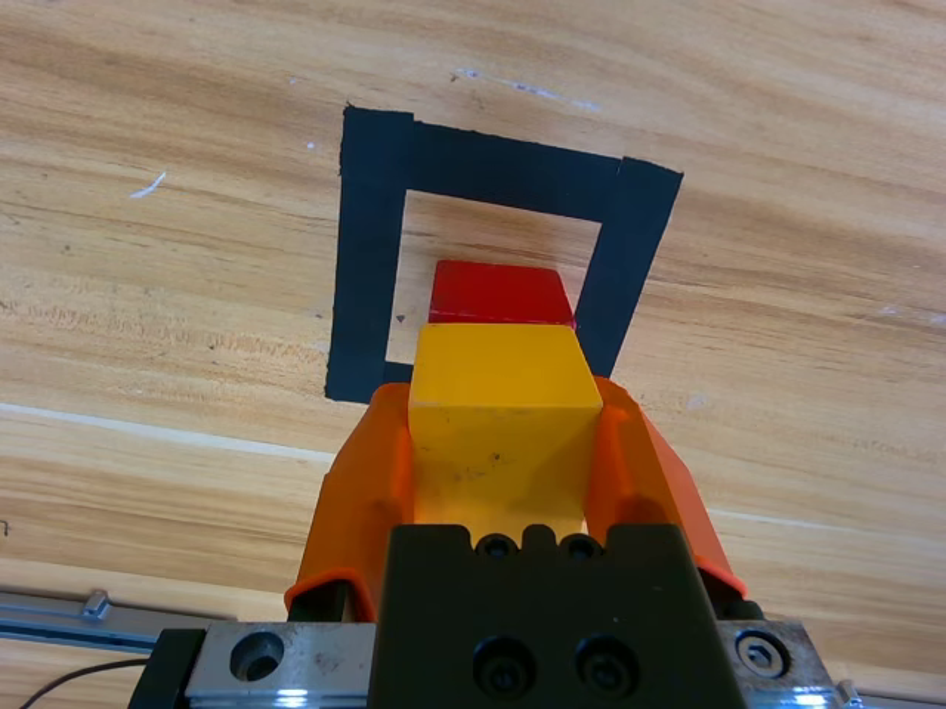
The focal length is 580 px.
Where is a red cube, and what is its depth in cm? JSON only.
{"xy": [500, 293], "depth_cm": 17.1}
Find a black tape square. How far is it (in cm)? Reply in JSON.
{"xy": [370, 266], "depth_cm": 19.1}
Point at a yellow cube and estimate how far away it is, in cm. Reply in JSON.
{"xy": [503, 406], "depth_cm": 12.0}
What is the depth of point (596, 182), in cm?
17.7
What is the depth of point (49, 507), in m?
0.249
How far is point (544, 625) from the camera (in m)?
0.068
